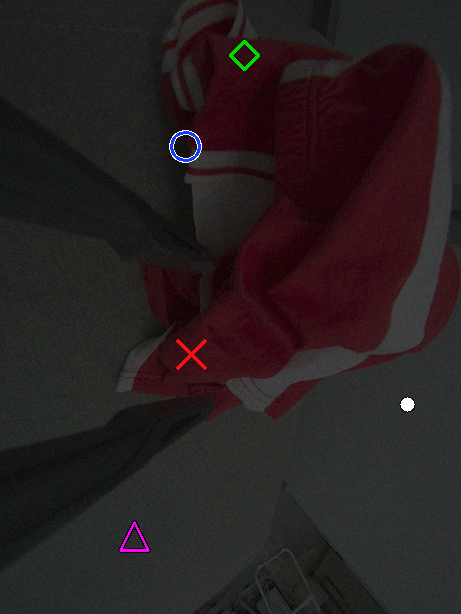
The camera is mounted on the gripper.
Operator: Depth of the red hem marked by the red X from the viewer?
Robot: About 158 millimeters
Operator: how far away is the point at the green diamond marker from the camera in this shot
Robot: About 128 millimeters
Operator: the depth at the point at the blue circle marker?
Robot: About 197 millimeters
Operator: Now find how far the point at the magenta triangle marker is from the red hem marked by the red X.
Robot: About 315 millimeters
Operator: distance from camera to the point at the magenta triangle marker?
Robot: About 342 millimeters
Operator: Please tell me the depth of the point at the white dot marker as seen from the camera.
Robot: About 607 millimeters
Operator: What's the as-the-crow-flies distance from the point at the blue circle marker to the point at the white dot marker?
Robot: About 631 millimeters
